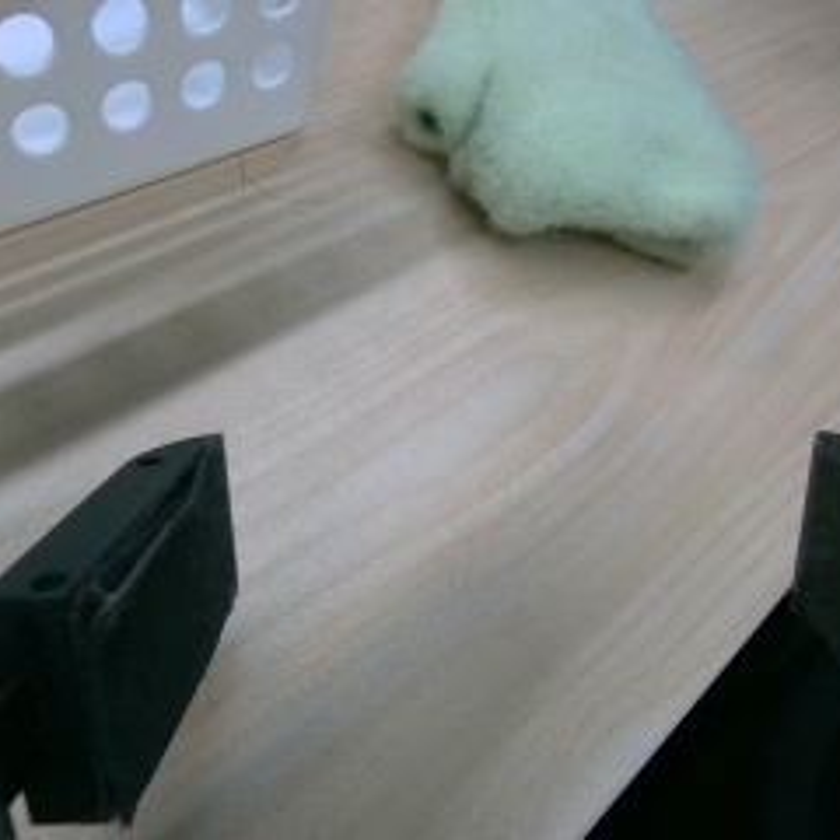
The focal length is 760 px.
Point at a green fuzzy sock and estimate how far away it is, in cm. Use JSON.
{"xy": [554, 96], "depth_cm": 16.3}
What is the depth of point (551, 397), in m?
0.152
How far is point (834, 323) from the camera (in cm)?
18.9
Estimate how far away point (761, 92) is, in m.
0.238
